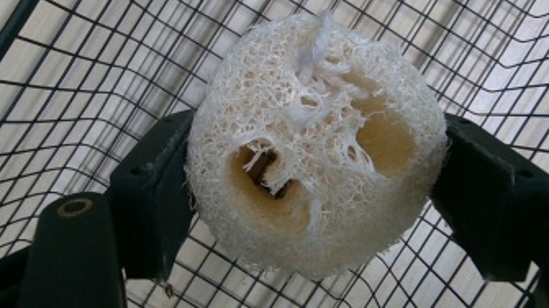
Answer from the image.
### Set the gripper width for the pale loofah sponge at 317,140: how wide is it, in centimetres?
roughly 5.3 cm

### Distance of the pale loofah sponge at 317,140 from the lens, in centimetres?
roughly 6.9 cm

